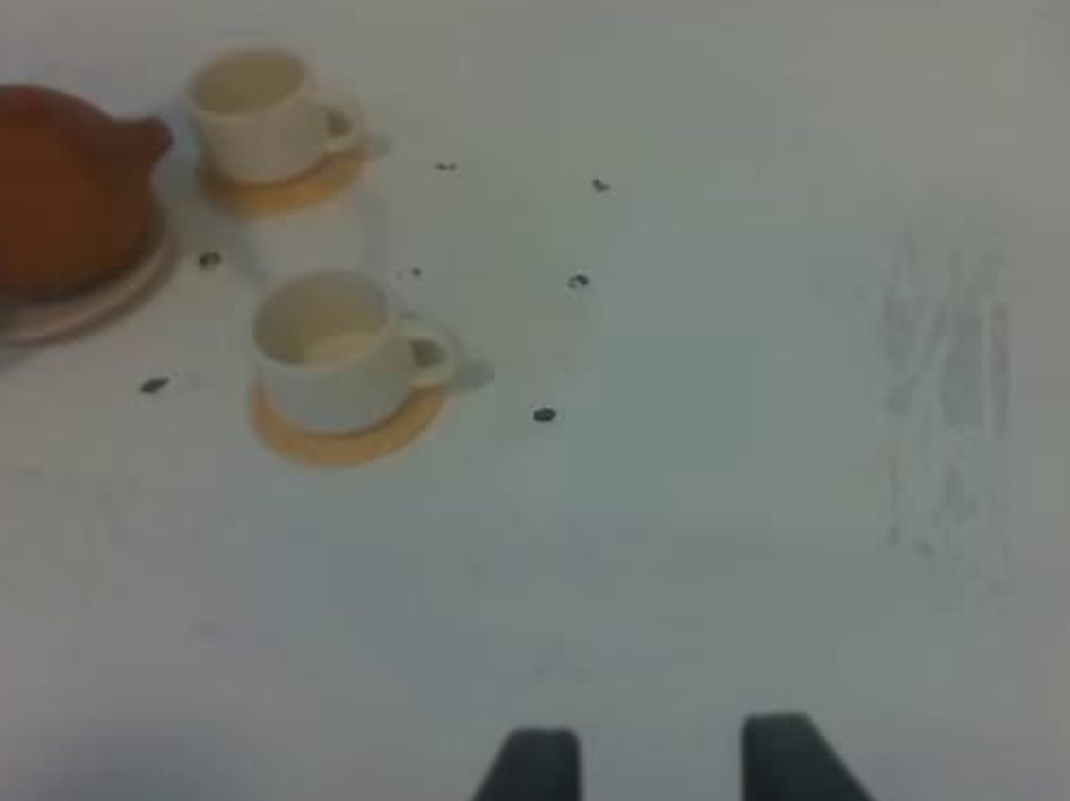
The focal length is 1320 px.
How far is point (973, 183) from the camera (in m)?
0.547
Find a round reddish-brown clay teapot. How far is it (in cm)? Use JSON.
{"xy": [27, 185], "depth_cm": 50.4}
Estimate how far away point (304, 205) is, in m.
0.575
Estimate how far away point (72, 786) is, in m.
0.397
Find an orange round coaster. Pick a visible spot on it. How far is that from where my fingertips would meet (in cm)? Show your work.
Where the fingertips would meet: pixel (631, 773), depth ≈ 12.0 cm
Orange round coaster: pixel (302, 192), depth ≈ 57.5 cm
Forward = object depth - fingertip depth = 57.5 - 12.0 = 45.5 cm
Right of the fingertips ≈ -13.3 cm
Down from the fingertips ≈ -13.9 cm
Distance = √(forward² + right² + down²) = √(45.5² + (-13.3)² + (-13.9)²) = 49.4 cm
